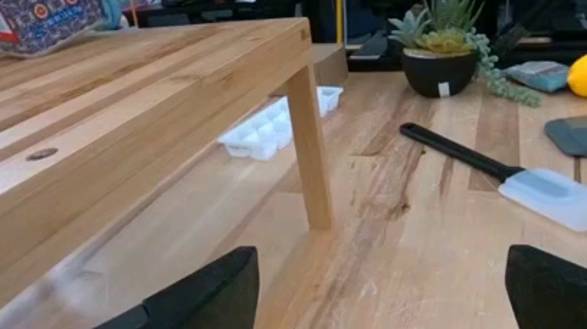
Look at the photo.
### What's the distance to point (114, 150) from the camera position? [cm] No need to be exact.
That's 16 cm.

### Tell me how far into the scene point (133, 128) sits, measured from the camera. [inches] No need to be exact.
Depth: 7 in.

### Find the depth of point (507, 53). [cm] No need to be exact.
Roughly 66 cm.

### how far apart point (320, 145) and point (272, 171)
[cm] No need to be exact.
My estimate is 17 cm.

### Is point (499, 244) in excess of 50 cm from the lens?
Nope

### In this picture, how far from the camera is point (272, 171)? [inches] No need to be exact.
About 19 in.

